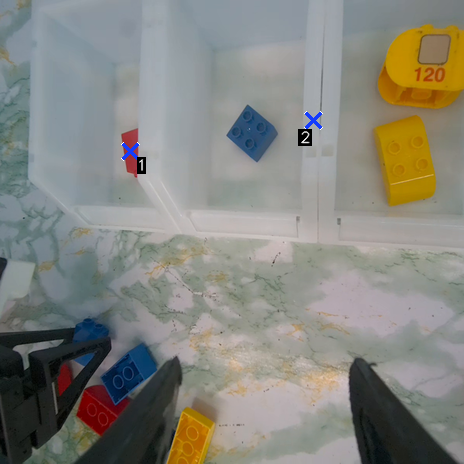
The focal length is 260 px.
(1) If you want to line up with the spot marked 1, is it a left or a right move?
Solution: Left
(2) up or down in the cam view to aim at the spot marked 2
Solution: Up
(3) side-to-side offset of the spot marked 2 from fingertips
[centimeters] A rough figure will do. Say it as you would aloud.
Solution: Three centimetres to the right
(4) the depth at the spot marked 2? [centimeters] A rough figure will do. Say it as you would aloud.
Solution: Sixteen centimetres
